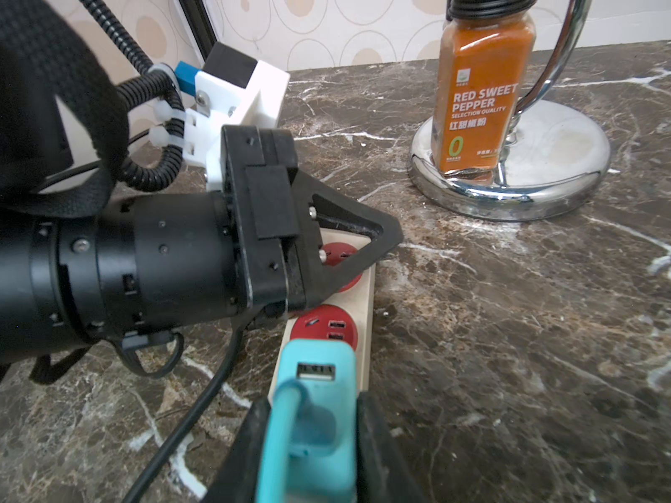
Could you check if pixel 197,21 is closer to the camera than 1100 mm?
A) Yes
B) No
A) Yes
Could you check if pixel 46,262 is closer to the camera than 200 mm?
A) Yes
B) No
A) Yes
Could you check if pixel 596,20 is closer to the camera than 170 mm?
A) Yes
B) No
B) No
